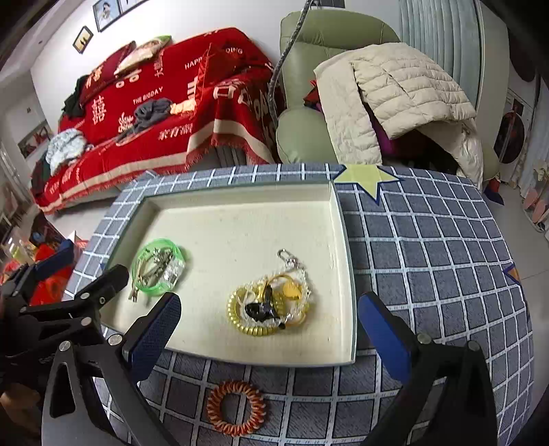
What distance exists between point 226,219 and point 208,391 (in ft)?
0.686

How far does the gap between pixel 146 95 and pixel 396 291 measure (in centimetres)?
177.0

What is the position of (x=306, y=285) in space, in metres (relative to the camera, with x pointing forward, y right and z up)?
(0.193, 0.036, -0.049)

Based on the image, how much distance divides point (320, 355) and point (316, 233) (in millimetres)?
138

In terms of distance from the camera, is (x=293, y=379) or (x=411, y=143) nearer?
(x=293, y=379)

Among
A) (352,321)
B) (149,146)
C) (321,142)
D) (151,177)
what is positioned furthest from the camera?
(149,146)

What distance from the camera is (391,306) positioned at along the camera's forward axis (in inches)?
6.90

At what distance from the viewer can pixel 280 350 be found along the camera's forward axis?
168 millimetres

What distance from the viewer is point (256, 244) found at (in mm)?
245

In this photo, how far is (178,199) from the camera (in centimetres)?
29.8

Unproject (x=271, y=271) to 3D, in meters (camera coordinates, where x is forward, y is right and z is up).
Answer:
(0.220, 0.003, -0.039)

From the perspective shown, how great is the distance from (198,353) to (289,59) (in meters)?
1.153

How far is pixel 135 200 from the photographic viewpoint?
0.356m

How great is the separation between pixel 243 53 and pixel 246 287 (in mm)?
1428

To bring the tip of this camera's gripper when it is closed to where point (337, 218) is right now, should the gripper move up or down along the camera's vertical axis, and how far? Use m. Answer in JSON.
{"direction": "up", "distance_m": 0.054}

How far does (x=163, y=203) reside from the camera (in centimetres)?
30.7

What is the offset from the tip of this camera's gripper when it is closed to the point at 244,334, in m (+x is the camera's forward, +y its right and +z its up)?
(0.052, -0.024, -0.057)

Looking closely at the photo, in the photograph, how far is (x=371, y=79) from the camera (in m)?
0.388

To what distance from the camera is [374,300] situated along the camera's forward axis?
0.298 ft

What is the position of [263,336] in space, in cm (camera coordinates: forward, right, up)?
(17.8, -0.5, -9.3)

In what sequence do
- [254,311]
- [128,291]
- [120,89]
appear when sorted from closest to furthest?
[254,311] < [128,291] < [120,89]

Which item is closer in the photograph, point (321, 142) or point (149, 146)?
point (321, 142)

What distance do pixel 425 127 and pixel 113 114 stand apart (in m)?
2.034

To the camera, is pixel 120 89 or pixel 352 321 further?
pixel 120 89

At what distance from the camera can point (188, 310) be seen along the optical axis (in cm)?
20.2

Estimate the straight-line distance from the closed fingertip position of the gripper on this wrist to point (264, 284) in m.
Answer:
0.061

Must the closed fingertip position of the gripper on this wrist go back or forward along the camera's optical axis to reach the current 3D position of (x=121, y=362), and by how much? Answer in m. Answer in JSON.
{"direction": "back", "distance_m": 0.078}
